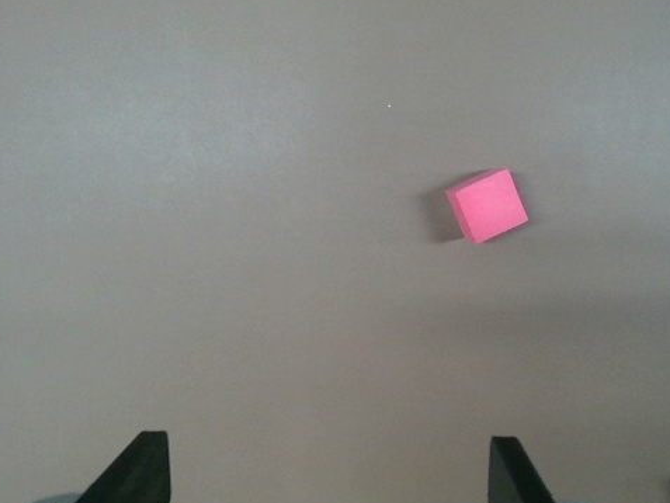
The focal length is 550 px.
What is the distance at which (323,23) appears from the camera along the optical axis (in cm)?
59.3

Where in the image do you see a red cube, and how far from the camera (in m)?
(489, 207), 0.553 m

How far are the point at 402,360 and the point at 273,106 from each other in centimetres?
32.7

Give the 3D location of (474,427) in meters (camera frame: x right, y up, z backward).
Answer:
(0.169, -0.214, -0.649)

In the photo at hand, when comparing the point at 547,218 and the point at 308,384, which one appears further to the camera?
the point at 308,384

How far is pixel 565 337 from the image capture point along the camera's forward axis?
0.629 metres

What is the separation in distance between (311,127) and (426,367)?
30.8cm

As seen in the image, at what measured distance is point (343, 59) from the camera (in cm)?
59.7

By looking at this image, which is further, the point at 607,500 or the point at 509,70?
the point at 607,500

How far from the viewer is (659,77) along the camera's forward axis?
1.916 ft

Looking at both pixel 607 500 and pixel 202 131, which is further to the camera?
pixel 607 500

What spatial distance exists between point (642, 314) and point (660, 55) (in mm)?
293

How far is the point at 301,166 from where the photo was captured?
61.5 centimetres

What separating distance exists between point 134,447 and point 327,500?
0.589m

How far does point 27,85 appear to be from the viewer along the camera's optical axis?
0.615 metres

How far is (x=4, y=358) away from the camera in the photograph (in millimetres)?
661

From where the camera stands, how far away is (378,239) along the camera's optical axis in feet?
2.042

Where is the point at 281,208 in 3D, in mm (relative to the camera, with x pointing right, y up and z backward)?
(-60, 48, -622)
